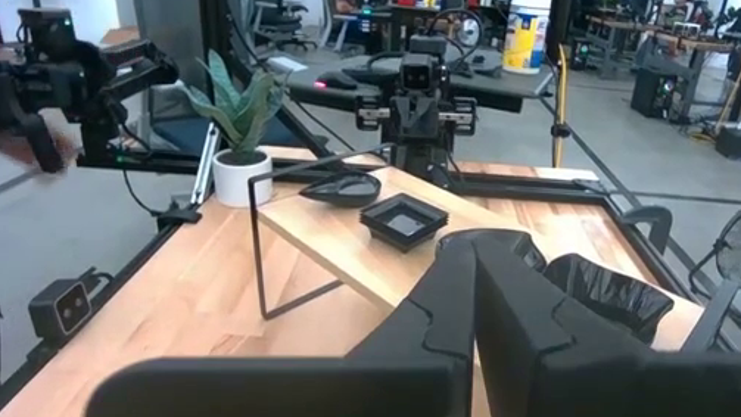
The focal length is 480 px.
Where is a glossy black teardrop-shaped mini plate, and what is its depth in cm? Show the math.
Pixel: (349, 189)
Opposite edges: (304, 189), (379, 189)
Size in the image = 379 - 304 = 75 px
Real size ≈ 8.0 cm
Distance = focal length · real size / size in the image = 480 · 8.0 / 75 = 51.2 cm
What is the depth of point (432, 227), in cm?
45.1
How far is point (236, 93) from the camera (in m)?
0.78
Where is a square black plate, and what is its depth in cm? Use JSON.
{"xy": [401, 218], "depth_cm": 45.9}
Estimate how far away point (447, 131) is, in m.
0.78
